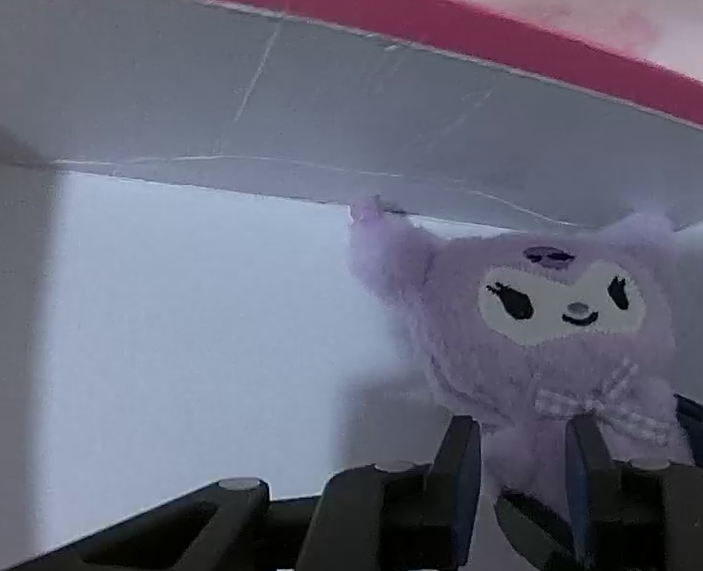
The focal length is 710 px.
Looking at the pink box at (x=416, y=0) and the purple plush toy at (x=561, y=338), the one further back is the purple plush toy.
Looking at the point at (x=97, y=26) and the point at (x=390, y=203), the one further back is the point at (x=390, y=203).
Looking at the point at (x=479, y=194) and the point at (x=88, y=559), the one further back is the point at (x=479, y=194).
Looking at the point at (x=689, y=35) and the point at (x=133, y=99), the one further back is the point at (x=689, y=35).
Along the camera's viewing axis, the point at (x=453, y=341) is 6.7 inches out.
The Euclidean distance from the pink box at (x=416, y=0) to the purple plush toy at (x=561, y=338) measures 3.6 inches.
